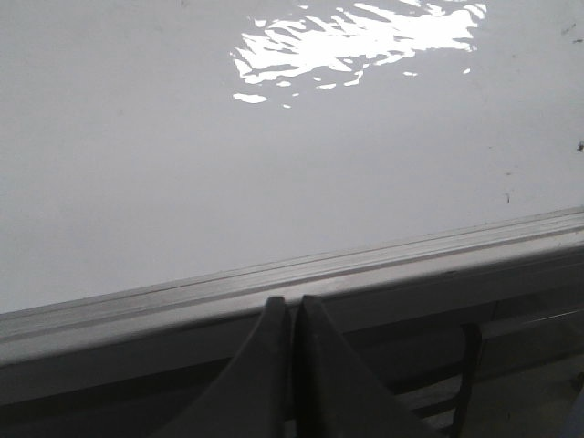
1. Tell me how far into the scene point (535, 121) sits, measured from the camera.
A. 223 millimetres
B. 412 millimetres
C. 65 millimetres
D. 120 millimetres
A.
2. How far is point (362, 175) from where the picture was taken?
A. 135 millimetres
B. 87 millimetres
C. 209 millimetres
C.
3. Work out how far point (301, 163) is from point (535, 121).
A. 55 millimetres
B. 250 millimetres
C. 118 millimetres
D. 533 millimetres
C.
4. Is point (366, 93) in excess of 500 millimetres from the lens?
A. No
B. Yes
A.
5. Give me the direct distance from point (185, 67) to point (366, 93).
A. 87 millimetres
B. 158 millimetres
A.
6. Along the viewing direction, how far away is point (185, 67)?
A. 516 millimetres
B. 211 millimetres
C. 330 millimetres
B.
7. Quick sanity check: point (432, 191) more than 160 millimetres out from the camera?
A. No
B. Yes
B.
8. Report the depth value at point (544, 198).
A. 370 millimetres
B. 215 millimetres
B.
